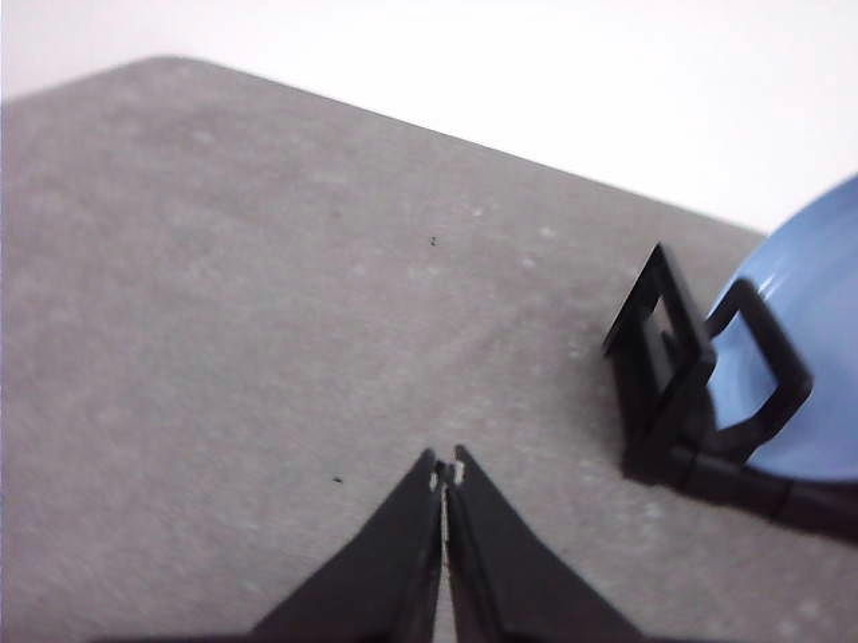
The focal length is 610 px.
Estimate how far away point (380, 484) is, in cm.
26.1
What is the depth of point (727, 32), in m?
0.608
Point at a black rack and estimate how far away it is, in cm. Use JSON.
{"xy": [677, 449], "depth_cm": 30.3}
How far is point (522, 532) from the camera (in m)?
0.091
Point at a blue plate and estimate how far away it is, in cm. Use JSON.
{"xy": [802, 268], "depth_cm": 37.7}
